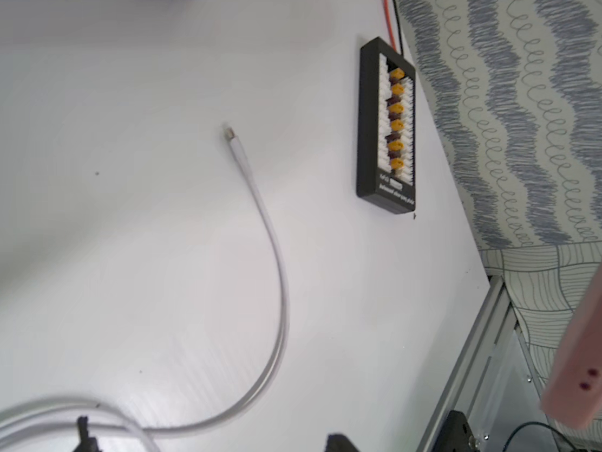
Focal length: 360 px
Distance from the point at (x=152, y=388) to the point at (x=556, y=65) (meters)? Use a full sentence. The direct distance between the point at (x=556, y=65) and the point at (x=152, y=388) works out to 0.462 metres.
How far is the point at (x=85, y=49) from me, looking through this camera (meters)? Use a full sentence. The camera sees the point at (x=85, y=49) at a depth of 0.169 metres.
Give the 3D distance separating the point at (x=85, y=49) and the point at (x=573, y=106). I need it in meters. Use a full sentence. The vector from the point at (x=85, y=49) to the point at (x=573, y=106) has a length of 0.454 metres.
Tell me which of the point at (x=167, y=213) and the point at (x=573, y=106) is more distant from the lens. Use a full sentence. Of the point at (x=167, y=213) and the point at (x=573, y=106), the one with the larger depth is the point at (x=573, y=106).
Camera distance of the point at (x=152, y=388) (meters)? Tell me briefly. The camera depth at the point at (x=152, y=388) is 0.176 metres.
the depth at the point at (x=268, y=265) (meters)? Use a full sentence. Looking through the camera, the point at (x=268, y=265) is about 0.249 metres away.
